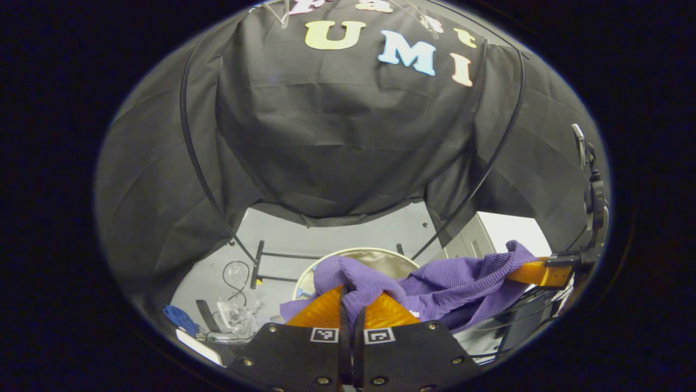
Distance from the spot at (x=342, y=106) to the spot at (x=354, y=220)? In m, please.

0.796 m

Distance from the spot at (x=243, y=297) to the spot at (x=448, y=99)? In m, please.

1.705 m

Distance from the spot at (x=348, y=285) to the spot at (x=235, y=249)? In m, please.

1.150 m

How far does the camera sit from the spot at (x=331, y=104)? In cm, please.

70.7 cm

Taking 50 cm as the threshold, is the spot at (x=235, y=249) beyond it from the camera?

yes

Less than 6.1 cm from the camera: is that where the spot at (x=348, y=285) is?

no

